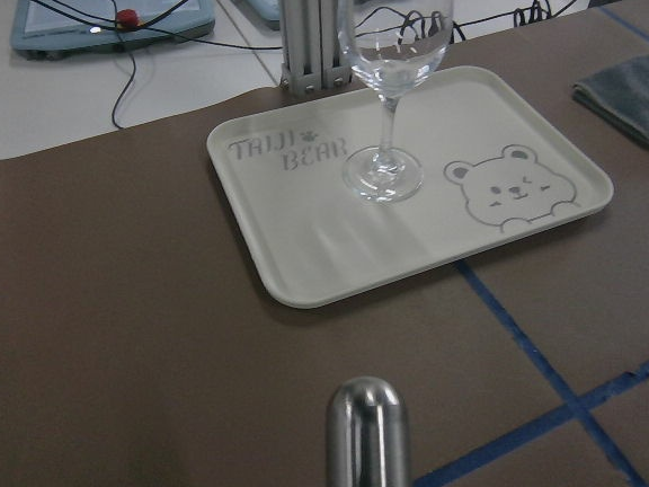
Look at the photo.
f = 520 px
- pixel (325, 117) camera range (inches): 20
- 3D dist pixel (165, 388) to pixel (95, 427) (inches): 2
- which farther pixel (162, 440) or pixel (123, 152): pixel (123, 152)
- farthest of pixel (95, 427) and pixel (2, 193): pixel (2, 193)
- pixel (62, 194) camera depth (inches): 18
- est. distance pixel (162, 440) to pixel (2, 193) (inches): 11
- pixel (165, 388) depth (inches): 13
